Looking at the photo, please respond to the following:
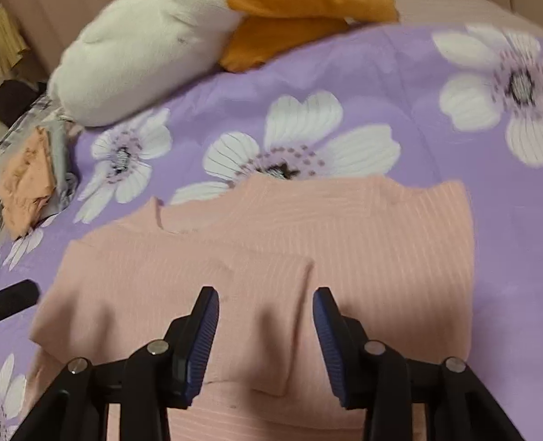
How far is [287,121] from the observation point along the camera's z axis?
0.318 meters

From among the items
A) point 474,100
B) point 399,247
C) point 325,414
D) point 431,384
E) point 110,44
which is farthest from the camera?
point 110,44

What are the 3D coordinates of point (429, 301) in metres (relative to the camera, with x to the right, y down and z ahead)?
(0.086, 0.044, 0.130)

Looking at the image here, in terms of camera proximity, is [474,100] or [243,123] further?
[243,123]

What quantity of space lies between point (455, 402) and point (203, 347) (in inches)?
3.24

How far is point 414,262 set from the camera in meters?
0.151

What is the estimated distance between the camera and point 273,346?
0.510ft

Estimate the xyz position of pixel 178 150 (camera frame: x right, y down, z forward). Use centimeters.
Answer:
(-13.1, -9.9, 37.3)

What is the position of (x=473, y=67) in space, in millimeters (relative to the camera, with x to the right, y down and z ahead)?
(231, -176, 220)

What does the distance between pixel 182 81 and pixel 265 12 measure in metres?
0.168

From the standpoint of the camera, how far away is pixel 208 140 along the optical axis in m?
0.358

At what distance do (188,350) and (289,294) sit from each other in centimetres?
11.1

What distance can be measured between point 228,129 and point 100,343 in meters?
0.290

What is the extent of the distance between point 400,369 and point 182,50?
0.398 meters

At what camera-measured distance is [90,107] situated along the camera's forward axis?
0.387 meters

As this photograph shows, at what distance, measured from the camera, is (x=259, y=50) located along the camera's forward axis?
0.322 meters

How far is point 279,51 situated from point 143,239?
291 mm

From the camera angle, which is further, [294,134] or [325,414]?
[294,134]

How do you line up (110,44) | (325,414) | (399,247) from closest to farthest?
(325,414)
(399,247)
(110,44)

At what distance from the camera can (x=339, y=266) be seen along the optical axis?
182 millimetres

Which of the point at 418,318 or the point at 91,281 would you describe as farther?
the point at 91,281

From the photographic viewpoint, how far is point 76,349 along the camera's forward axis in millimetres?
201

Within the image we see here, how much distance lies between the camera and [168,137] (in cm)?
38.0
